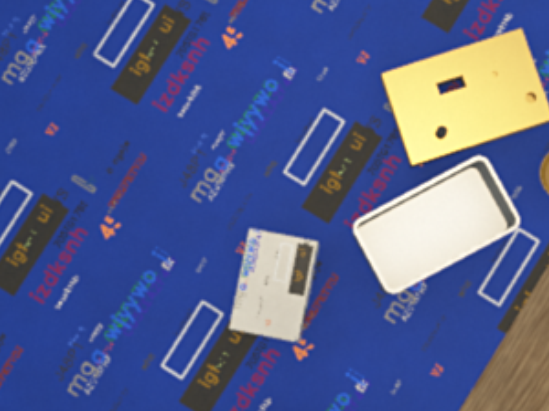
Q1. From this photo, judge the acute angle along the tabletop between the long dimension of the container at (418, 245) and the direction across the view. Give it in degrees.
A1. 28

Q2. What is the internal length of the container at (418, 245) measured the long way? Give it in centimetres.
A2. 14.0

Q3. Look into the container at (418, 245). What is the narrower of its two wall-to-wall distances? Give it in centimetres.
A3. 7.3

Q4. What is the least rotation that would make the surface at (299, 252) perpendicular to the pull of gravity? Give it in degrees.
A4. 0

